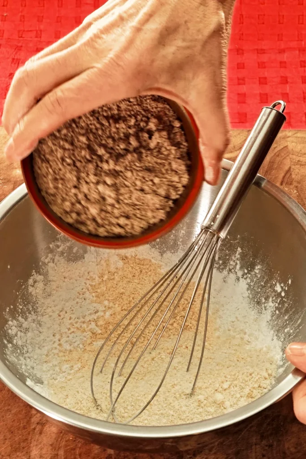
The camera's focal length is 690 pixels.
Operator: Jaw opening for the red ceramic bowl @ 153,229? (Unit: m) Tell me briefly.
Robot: I'd put it at 0.102 m.
